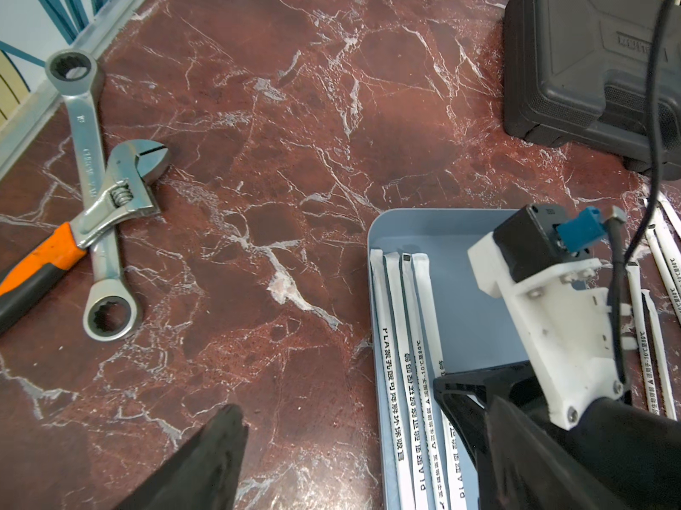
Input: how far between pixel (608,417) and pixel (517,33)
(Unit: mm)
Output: Approx. 355 mm
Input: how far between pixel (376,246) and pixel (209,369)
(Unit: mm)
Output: Approx. 156 mm
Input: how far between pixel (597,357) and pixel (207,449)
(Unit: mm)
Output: Approx. 169 mm
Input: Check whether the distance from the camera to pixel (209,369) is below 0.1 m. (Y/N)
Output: N
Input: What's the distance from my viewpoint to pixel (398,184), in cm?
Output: Approx. 27.3 cm
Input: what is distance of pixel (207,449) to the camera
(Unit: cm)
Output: Approx. 8.0 cm
